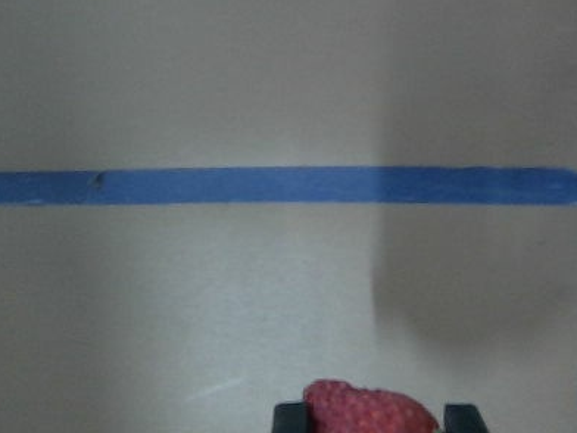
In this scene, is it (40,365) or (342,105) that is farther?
(40,365)

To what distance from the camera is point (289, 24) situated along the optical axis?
0.18 meters

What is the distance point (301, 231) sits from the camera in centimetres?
18.8

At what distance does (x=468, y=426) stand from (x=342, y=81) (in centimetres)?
8.9

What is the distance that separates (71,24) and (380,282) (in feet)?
0.36

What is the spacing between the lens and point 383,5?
0.17 m

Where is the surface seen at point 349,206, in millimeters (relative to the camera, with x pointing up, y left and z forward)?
(3, -16, 183)

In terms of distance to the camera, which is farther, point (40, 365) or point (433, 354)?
point (40, 365)

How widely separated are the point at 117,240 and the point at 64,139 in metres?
0.03

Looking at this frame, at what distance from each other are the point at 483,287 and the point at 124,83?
112mm

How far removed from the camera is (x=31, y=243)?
0.21 meters

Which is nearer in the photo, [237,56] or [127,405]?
[237,56]

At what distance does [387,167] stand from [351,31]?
1.43 inches

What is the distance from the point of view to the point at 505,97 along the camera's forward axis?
0.553 feet

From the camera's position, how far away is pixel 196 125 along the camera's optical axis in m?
0.19

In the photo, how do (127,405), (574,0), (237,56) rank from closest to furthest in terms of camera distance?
1. (574,0)
2. (237,56)
3. (127,405)

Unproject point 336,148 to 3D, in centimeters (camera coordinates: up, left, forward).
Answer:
(1.8, -1.3, 18.1)

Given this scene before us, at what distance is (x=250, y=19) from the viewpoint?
7.06 inches

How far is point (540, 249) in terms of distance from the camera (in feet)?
0.57

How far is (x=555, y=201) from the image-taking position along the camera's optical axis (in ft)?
0.56

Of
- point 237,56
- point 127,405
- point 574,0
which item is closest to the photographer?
point 574,0

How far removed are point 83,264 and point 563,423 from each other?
142 millimetres

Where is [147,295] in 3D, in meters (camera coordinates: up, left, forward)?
(-0.023, 0.041, 0.202)
